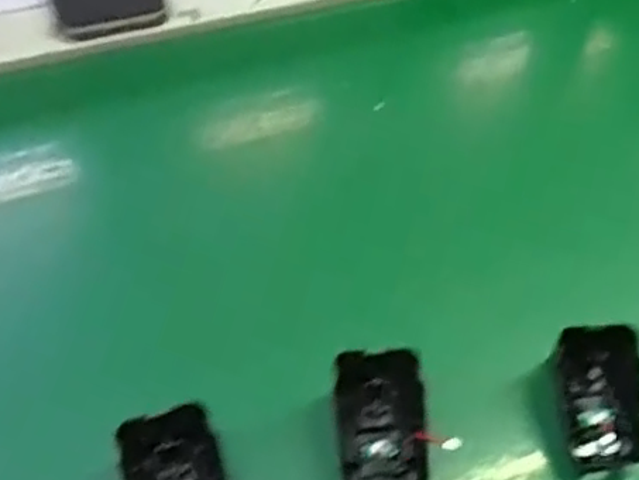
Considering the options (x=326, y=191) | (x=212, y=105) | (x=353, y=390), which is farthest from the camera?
(x=326, y=191)

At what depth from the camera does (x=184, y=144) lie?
683 mm

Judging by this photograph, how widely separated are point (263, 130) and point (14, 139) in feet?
0.708

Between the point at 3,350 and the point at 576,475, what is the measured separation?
1.802 feet

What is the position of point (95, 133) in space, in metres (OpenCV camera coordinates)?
(-0.172, -0.082, 0.632)

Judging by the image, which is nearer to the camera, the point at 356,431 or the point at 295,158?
the point at 356,431

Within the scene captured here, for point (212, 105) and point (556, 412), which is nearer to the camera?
point (556, 412)

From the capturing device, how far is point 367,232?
80.5cm

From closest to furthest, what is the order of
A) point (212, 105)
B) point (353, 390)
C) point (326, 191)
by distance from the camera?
point (353, 390) → point (212, 105) → point (326, 191)

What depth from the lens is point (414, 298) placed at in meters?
0.854

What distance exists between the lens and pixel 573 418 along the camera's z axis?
0.410 metres

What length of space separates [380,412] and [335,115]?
41.1 centimetres

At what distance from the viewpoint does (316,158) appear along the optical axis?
756mm

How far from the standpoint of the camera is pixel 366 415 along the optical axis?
15.79 inches

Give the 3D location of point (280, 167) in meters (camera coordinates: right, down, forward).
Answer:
(-0.035, -0.066, 0.741)

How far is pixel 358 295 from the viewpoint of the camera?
812 mm

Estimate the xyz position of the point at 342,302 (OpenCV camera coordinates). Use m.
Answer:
(0.023, 0.063, 0.803)

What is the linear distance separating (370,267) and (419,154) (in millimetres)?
125

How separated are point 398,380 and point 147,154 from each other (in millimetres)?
351

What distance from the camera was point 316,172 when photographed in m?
0.761

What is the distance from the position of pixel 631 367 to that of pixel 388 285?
17.07 inches

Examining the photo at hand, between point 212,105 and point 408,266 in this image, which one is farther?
point 408,266

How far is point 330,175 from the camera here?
0.772 metres
